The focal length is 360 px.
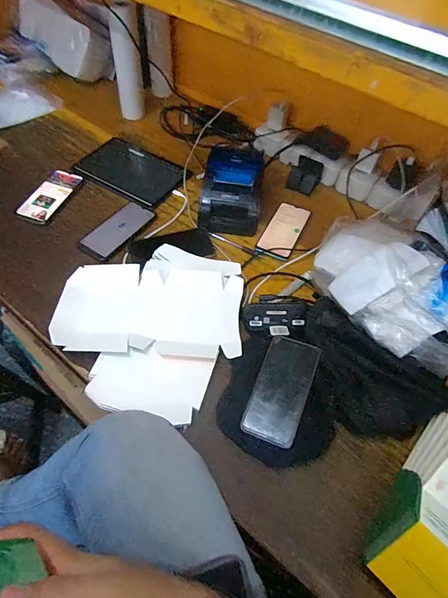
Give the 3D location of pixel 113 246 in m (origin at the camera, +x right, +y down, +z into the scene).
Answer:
(-0.225, -0.105, 0.729)

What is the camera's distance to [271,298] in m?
0.632

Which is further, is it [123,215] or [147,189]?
[147,189]

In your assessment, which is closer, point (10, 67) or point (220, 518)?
point (220, 518)

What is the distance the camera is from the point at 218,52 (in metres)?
1.028

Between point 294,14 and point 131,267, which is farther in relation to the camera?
point 131,267

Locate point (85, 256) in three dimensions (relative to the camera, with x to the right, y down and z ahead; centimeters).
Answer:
(-27.5, -8.4, 71.3)

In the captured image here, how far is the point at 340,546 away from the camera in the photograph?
479 millimetres

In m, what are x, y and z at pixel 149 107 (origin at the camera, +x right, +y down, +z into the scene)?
(-0.201, -0.511, 0.979)

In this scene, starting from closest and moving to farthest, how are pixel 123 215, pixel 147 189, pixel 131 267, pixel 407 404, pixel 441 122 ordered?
pixel 441 122, pixel 407 404, pixel 131 267, pixel 123 215, pixel 147 189

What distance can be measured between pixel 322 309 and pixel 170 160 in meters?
0.631

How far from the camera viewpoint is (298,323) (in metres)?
0.617

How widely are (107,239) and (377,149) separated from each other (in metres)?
0.604

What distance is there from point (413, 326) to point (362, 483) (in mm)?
234

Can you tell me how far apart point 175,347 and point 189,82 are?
0.860 metres

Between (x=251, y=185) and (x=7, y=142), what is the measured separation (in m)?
0.649

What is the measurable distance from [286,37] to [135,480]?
21.52 inches

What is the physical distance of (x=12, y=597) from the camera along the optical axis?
22.1 centimetres

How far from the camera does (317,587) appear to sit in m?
0.456

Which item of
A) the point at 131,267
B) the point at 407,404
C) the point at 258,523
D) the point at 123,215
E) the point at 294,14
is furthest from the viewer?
the point at 123,215

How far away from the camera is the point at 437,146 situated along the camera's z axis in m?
0.735

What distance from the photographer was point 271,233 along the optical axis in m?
0.774

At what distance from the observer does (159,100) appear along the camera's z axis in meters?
0.968
